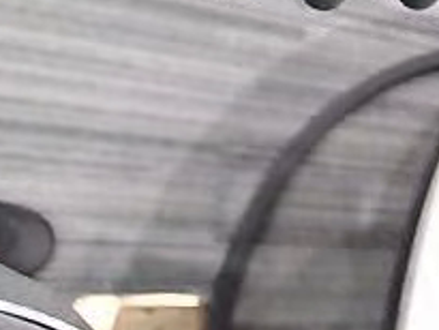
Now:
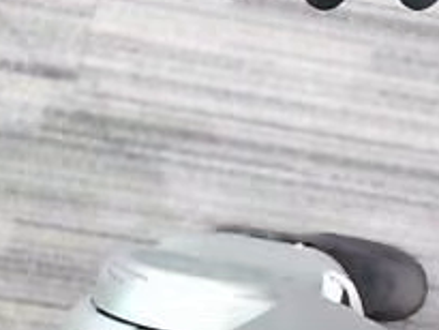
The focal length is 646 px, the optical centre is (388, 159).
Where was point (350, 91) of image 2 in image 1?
out of view
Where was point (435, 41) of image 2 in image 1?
out of view
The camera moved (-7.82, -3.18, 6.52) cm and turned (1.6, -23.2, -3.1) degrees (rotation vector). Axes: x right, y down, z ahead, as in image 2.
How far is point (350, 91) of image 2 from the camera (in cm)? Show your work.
Same point in image 1: out of view, so can't triangulate
Estimated depth: about 57.6 cm
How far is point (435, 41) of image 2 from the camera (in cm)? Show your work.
Same point in image 1: out of view, so can't triangulate
Estimated depth: about 58.7 cm
